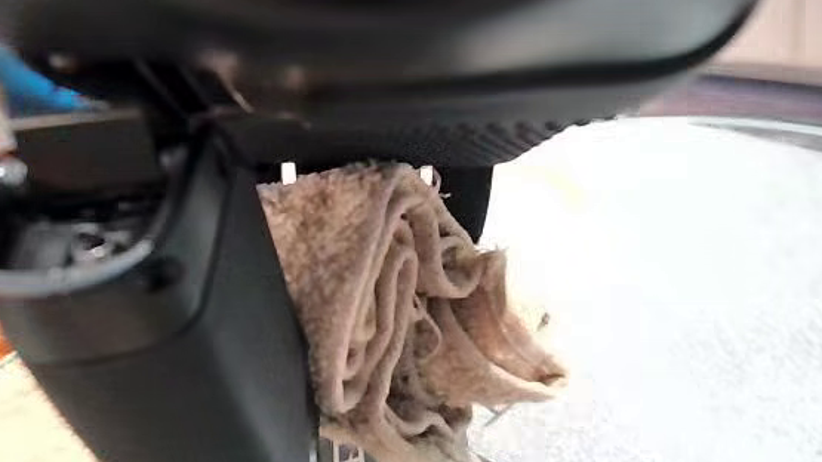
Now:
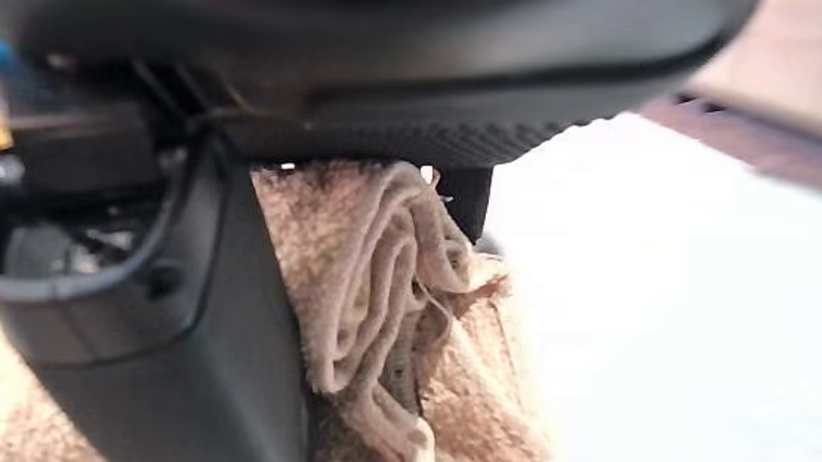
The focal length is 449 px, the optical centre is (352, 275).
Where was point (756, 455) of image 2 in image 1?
[752, 377]
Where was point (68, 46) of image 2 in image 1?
on the gripper
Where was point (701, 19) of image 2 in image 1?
on the gripper
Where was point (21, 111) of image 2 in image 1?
on the gripper
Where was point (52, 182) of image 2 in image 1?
on the gripper
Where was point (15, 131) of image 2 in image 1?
on the gripper
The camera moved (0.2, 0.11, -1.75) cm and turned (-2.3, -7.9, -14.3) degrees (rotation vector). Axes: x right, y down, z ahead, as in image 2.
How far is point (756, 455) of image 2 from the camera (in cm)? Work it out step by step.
Match in image 1: (752, 377)
Lens distortion: small
Without the rotation = (752, 377) rotated by (2.3, 7.9, 14.3) degrees = (829, 487)
Disparity in x = 829 − 756 = 73 px
Pixels from centre = 829 − 352 = 477 px
Depth = (focal length × move right − pixels from centre × move ahead) ÷ disparity = (449 × 0.2 − 477 × (-1.75)) ÷ 73 = (89.8 − (-834.75)) ÷ 73 = 924.55 ÷ 73 = 12.7 cm
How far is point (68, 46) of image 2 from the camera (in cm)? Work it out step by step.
Match in image 1: it moves with the camera, so can't triangulate
Depth ≈ 5.0 cm
